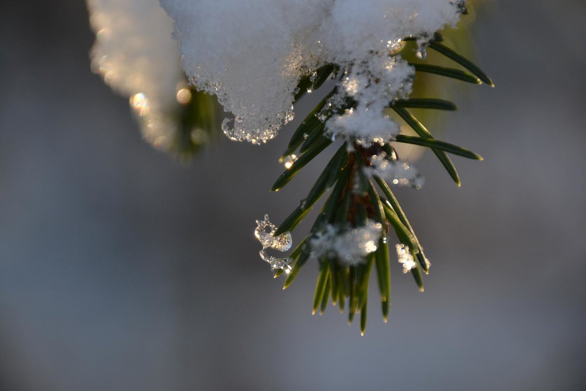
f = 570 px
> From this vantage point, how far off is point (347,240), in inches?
About 3.1 inches from the camera.
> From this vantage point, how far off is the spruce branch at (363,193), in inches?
About 3.2 inches from the camera.
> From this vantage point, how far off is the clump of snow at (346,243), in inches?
About 3.1 inches from the camera.
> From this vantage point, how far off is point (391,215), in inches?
About 3.6 inches from the camera.
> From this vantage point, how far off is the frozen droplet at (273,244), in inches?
About 3.9 inches from the camera.
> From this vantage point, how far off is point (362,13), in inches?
About 3.4 inches from the camera.
